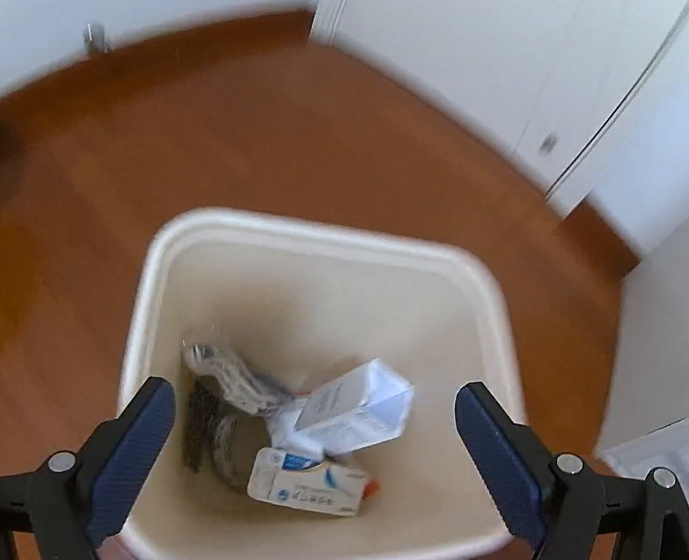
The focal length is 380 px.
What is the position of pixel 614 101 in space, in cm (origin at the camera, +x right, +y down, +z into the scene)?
(70.3, -44.9, 72.3)

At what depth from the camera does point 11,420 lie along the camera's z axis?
323mm

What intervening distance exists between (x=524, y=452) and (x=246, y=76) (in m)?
1.001

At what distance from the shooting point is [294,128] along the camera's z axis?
2.594ft

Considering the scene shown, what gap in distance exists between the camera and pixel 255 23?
0.881 m

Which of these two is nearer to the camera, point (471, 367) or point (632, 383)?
point (471, 367)

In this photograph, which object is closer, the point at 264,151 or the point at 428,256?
the point at 428,256

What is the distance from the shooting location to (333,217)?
68.3 cm

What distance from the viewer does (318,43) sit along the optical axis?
1100 mm

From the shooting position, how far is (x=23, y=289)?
1.353 feet

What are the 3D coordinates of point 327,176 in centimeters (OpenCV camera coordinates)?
(-3.1, -20.4, 73.8)

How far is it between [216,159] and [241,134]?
102 mm

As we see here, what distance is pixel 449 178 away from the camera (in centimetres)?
88.7

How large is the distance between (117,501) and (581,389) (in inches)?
33.56

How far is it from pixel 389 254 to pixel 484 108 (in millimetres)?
849

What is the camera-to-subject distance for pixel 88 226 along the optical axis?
0.504m

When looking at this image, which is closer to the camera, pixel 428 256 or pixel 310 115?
pixel 428 256
